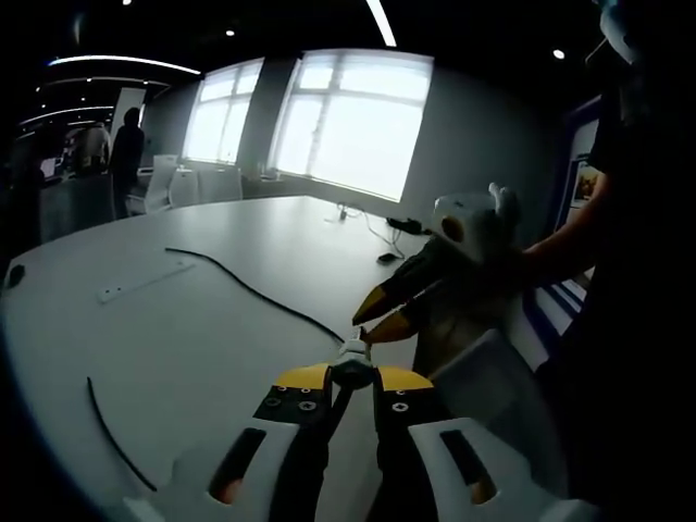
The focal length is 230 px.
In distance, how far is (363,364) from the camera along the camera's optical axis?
10.8 cm

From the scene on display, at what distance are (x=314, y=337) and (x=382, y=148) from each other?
7.755 ft

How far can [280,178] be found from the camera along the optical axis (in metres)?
2.645

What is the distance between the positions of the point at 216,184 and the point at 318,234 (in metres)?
1.225

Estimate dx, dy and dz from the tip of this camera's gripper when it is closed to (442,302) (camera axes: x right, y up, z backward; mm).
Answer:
(83, 21, -92)

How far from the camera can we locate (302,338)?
399 mm

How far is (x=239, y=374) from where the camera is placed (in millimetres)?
283

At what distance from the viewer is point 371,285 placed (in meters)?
0.681

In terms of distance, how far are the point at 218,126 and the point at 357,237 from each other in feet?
12.460

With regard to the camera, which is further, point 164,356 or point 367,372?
point 164,356

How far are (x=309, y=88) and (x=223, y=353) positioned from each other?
10.527 ft

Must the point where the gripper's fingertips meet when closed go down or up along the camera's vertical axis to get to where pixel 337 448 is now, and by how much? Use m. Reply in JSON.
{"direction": "down", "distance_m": 0.170}

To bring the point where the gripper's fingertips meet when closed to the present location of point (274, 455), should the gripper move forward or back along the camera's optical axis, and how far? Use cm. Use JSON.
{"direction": "back", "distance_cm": 6.8}

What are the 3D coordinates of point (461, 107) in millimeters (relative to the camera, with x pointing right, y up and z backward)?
(1117, 1600, -1753)

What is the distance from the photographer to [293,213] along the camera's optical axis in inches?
51.76

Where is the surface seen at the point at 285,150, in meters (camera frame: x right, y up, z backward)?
(-0.879, 1.500, -2.700)

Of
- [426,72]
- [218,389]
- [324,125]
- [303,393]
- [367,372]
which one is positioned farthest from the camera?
[324,125]

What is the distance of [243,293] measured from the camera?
474 millimetres

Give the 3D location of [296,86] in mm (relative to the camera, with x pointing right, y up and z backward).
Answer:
(-761, 2431, -2402)

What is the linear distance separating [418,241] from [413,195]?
96.8 centimetres

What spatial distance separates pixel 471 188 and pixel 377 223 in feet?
3.698

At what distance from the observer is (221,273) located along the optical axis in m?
0.520

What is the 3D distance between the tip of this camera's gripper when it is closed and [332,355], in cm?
28.5

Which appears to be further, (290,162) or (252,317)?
(290,162)

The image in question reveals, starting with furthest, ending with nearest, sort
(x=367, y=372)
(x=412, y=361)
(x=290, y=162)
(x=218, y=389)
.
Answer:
1. (x=290, y=162)
2. (x=412, y=361)
3. (x=218, y=389)
4. (x=367, y=372)

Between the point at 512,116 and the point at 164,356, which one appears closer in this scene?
the point at 164,356

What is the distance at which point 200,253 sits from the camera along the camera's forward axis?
57.7cm
